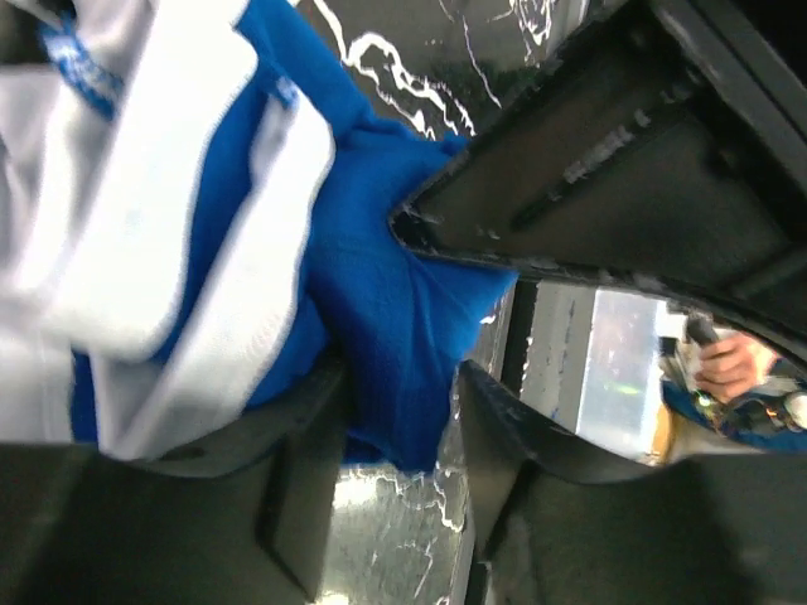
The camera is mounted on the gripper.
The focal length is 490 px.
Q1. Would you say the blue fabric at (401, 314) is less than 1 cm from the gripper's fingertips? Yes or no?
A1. no

